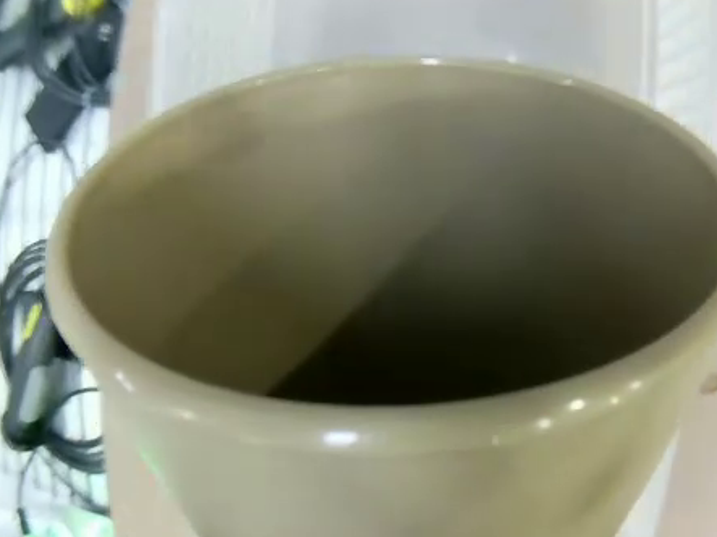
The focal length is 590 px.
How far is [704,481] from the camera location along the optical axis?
0.247 metres

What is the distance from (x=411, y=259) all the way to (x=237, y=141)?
0.144ft

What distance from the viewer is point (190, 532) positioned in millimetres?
343

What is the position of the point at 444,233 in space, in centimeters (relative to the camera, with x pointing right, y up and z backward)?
(1.7, 0.7, -12.0)

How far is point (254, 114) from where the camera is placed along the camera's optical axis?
106 millimetres

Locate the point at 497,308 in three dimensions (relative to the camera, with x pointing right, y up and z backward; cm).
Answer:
(2.9, -0.8, -12.2)

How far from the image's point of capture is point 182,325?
104 millimetres

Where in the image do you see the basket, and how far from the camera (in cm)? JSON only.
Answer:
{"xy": [678, 4], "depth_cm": 23.5}

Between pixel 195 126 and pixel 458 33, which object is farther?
pixel 458 33

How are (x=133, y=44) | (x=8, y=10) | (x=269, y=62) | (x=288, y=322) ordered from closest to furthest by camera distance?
(x=288, y=322) → (x=269, y=62) → (x=133, y=44) → (x=8, y=10)

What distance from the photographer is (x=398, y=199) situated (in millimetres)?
119

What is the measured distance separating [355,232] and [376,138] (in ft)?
0.065

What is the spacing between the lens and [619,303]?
0.097m

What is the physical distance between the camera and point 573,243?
0.344 ft

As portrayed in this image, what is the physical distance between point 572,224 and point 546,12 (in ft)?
0.647

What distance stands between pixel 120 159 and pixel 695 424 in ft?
0.896

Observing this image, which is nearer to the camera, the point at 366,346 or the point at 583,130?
the point at 583,130

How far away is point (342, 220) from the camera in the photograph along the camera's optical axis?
120 millimetres
